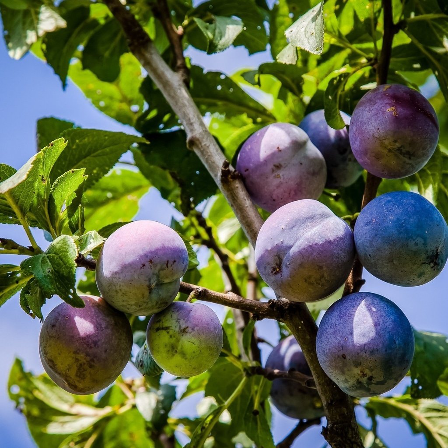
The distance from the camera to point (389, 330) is 32.9 centimeters.
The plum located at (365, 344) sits 32.7 centimeters from the camera.
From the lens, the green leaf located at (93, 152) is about 40.7 centimeters away.
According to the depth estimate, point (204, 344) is 34.5 centimeters from the camera.
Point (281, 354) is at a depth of 46.9 centimeters.
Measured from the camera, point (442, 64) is 42.1 centimeters away.
